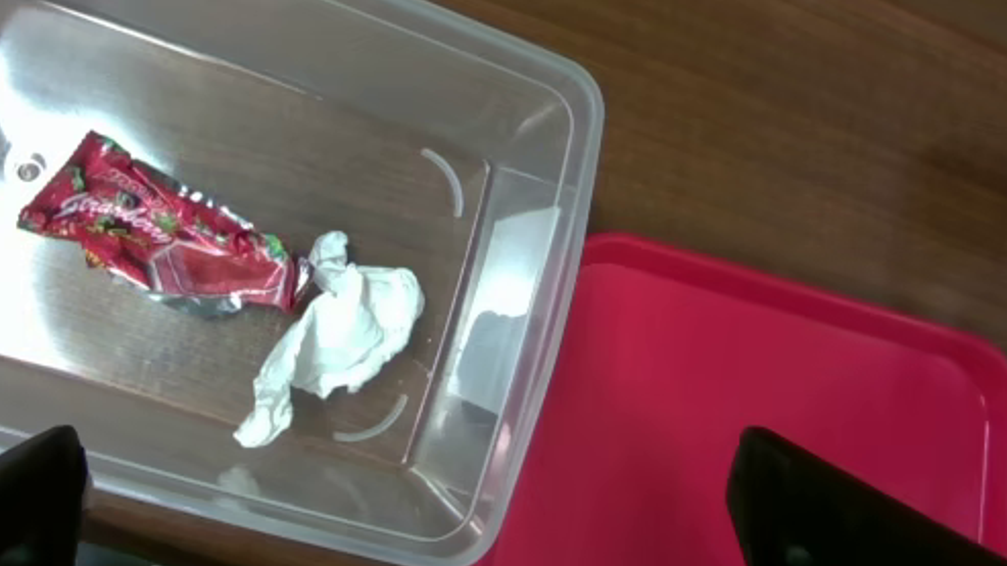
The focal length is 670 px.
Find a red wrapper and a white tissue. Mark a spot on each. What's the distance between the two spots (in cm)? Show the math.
Red wrapper: at (158, 242), depth ≈ 28.5 cm
White tissue: at (336, 334), depth ≈ 27.9 cm
Difference in the image plane ≈ 8.6 cm
Depth difference = 28.5 - 27.9 = 0.6 cm
Straight-line distance = √(difference in the image plane² + depth difference²) = √(8.6² + 0.6²) = 8.6 cm
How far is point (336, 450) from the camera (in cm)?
30.2
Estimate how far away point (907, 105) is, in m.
0.398
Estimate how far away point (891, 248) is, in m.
0.378
